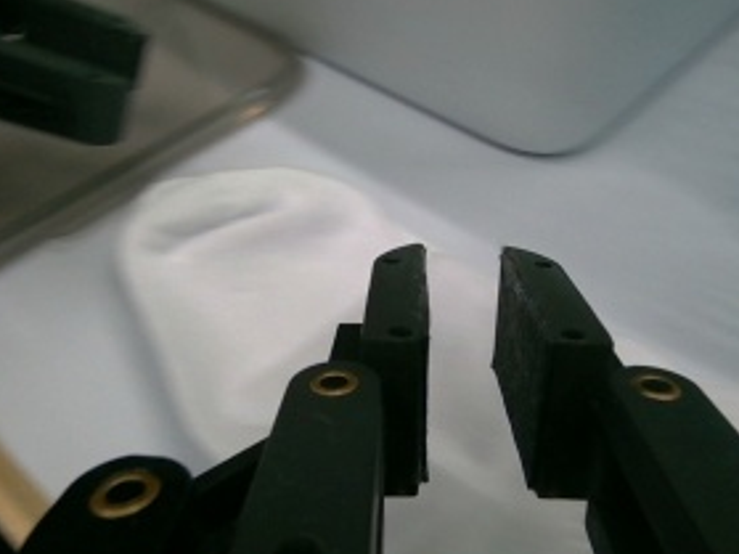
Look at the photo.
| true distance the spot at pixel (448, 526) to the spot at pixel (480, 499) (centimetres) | 1.0 |
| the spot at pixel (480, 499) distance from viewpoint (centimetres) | 14.0 |
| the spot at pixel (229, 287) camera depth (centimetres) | 19.6 |
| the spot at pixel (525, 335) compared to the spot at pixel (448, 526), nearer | spot at pixel (525, 335) |
